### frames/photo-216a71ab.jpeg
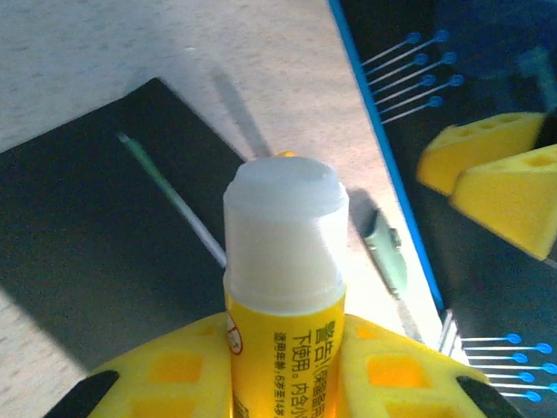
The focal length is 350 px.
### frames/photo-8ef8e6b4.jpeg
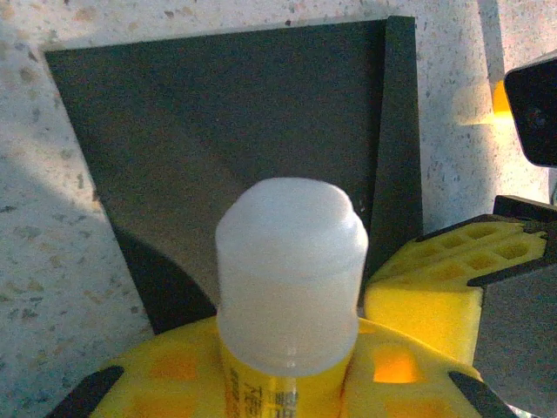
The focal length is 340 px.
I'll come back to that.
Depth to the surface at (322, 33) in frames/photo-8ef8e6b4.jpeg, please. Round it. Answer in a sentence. I'd say 4 inches.
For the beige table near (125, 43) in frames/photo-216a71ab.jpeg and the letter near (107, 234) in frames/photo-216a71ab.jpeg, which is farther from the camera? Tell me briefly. Looks like the beige table.
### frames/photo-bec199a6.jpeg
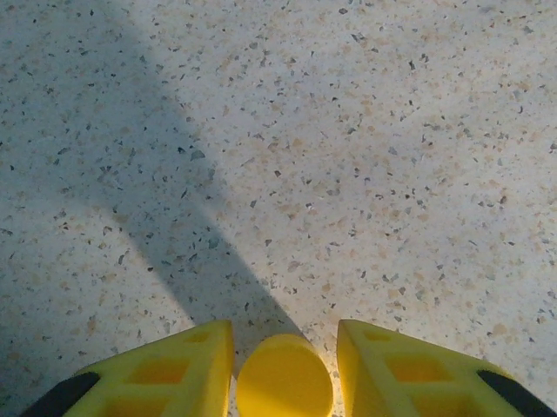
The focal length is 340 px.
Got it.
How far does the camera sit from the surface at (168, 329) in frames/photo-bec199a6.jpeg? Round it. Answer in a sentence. The surface at (168, 329) in frames/photo-bec199a6.jpeg sits about 5 inches away.
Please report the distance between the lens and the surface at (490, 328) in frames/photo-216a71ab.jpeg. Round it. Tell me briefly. 24 inches.
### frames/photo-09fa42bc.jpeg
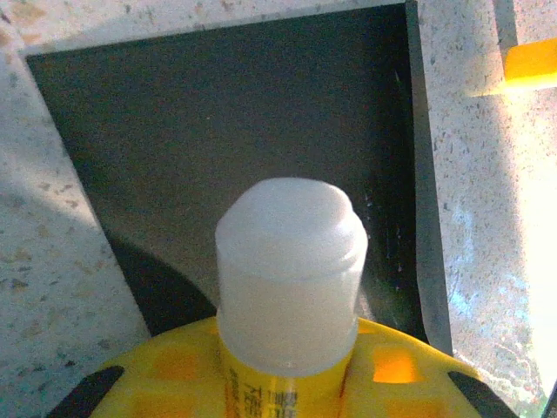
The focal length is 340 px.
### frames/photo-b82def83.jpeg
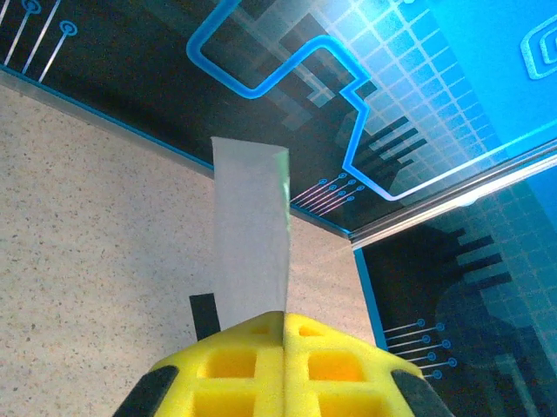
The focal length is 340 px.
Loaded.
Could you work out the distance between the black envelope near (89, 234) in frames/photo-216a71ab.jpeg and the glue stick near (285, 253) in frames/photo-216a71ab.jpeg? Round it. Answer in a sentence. It comes to 7 inches.
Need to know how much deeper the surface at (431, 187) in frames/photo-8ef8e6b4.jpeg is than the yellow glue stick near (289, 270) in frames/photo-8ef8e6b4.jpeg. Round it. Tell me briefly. Approximately 5 inches.
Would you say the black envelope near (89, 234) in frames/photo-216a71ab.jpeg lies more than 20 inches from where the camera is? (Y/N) N
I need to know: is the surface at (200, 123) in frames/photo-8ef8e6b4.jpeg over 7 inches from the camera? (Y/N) N
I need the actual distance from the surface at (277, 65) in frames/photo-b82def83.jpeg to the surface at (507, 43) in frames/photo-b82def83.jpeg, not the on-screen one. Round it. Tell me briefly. About 13 inches.
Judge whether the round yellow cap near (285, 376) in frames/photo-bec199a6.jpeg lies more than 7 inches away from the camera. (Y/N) N
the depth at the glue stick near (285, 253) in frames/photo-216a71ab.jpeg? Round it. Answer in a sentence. I'd estimate 2 inches.
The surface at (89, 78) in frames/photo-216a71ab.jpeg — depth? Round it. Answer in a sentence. It's about 9 inches away.
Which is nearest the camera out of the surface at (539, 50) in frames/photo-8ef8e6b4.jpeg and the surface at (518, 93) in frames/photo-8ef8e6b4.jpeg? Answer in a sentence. The nearer one is the surface at (518, 93) in frames/photo-8ef8e6b4.jpeg.
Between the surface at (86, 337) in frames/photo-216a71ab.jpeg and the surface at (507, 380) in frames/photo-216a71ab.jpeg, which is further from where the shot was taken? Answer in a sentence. The surface at (507, 380) in frames/photo-216a71ab.jpeg is deeper.
